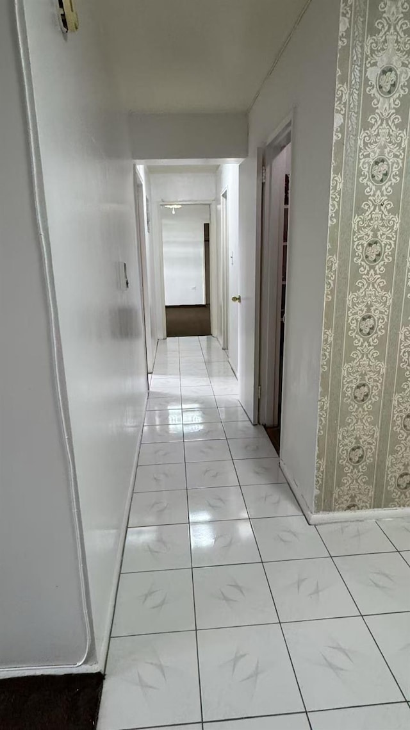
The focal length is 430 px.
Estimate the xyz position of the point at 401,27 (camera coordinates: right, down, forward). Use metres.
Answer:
(0.73, -1.26, 1.61)

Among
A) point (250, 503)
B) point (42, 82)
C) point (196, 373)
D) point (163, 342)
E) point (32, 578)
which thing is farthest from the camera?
point (163, 342)

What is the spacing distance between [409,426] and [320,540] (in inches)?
27.1

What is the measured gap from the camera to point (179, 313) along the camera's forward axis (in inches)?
390

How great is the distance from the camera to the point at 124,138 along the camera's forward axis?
9.02 ft

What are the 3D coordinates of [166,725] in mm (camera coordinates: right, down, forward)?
(-113, 1049, 1263)

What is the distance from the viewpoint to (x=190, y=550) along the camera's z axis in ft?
6.47

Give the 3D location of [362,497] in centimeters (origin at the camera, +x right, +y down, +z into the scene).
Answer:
(78, 66, 215)

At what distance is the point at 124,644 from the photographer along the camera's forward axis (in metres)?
1.52

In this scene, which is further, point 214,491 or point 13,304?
point 214,491

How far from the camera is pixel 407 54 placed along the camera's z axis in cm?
164

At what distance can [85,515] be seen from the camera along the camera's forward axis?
4.37ft

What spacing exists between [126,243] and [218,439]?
1468 millimetres

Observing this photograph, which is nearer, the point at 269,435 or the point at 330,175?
the point at 330,175

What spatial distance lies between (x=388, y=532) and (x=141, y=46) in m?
2.66

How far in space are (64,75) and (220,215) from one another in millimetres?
4660

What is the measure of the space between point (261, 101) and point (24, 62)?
7.16 ft

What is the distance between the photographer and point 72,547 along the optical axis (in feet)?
4.22

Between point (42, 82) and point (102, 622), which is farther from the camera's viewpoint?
point (102, 622)

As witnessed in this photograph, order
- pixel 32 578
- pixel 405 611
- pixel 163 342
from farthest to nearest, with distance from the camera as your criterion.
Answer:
1. pixel 163 342
2. pixel 405 611
3. pixel 32 578

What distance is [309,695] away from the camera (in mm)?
1334

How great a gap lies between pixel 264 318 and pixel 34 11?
229 cm

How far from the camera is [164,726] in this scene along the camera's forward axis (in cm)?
126
